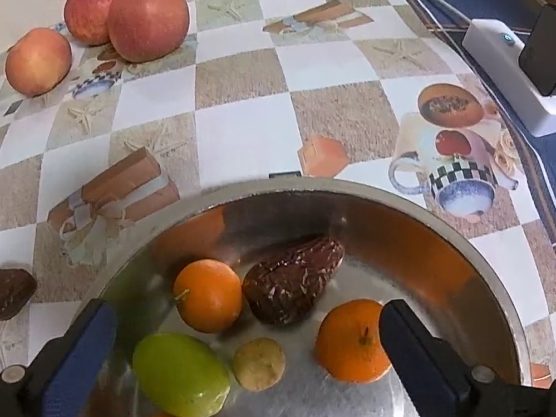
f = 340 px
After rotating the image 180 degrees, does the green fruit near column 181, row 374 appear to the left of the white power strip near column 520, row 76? No.
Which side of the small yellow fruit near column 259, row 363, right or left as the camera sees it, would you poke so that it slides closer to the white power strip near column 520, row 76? Left.
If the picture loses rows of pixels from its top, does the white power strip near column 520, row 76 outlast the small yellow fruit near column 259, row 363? No.
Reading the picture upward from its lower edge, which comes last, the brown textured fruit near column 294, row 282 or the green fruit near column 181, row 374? The brown textured fruit.
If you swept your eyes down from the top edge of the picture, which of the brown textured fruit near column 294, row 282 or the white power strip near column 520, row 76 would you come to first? The white power strip.
